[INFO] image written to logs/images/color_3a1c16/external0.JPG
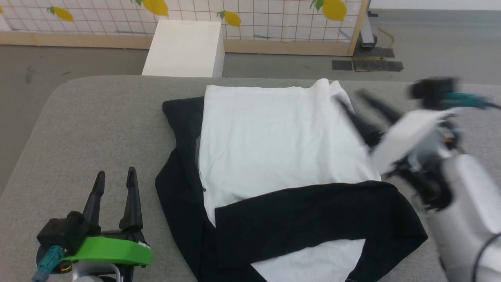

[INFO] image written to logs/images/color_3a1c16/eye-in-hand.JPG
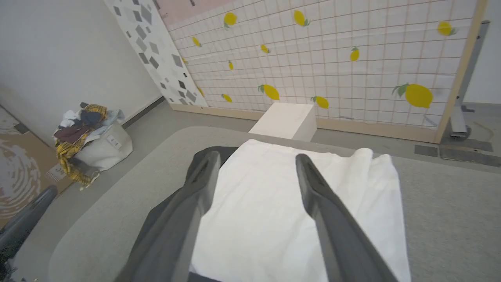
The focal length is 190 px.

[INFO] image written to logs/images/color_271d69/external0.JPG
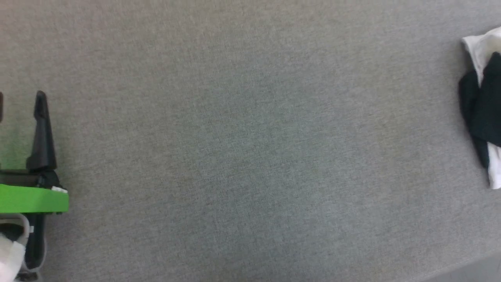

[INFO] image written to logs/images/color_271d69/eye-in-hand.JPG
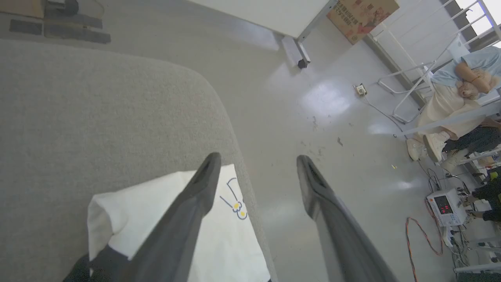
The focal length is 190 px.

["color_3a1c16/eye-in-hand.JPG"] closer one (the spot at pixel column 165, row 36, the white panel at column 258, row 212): the white panel at column 258, row 212
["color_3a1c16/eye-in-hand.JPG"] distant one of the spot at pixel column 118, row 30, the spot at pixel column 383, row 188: the spot at pixel column 118, row 30
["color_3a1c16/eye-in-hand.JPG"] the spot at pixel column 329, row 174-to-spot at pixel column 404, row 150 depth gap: 41 cm
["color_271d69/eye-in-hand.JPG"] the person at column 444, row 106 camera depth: 147 cm
